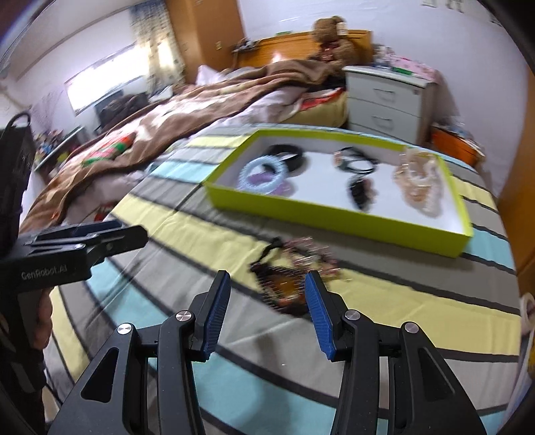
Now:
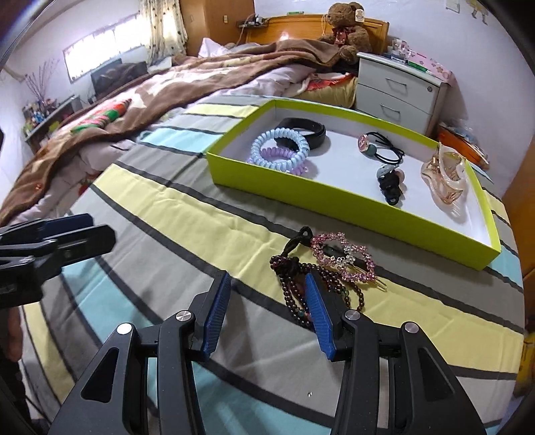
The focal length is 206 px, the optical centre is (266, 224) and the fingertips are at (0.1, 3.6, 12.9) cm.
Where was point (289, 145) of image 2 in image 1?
[272, 169]
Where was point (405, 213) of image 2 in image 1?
[370, 215]
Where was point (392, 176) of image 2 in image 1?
[358, 185]
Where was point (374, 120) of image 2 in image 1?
[351, 136]
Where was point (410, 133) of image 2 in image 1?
[384, 142]
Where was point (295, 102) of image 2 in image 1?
[278, 129]
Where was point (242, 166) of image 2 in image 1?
[232, 192]
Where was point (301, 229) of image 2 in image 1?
[273, 238]
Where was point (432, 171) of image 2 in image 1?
[401, 174]
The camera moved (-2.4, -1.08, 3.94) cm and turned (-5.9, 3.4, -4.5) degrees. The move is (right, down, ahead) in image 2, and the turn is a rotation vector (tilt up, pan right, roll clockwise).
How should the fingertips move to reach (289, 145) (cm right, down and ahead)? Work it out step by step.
Same point in image 1: (272, 169)
Lens distortion: small
Corrected for the turn = (272, 169) rotated by (5.9, -3.4, 4.5) degrees = (265, 146)
Parallax in x = 265 - 289 = -24 px
Pixels from centre = 265 - 266 = -1 px
Depth = (focal length · move right - pixels from centre · move ahead) / parallax = (206 · (-2.4) - (-1) · 3.94) / (-24) = (-494.4 - (-3.94)) / (-24) = -490.46 / (-24) = 20.4 cm
Right of the camera ≈ 2.4 cm
Down from the camera ≈ -8.4 cm
Offset = (right, down, depth) - fingertips = (2.4, -8.4, 20.4) - (0.1, 3.6, 12.9) = (2.3, -12.0, 7.5) cm
Would closing now pinch that exact spot? no
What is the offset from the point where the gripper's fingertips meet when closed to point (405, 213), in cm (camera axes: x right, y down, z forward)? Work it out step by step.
Same point in image 1: (370, 215)
Lens distortion: too large to triangulate
Depth by eye ≈ 11.3 cm
Right of the camera ≈ 9.1 cm
Down from the camera ≈ -0.8 cm
Offset = (right, down, depth) - fingertips = (9.1, -0.8, 11.3) - (0.1, 3.6, 12.9) = (9.0, -4.4, -1.6) cm
Would closing now pinch that exact spot? no
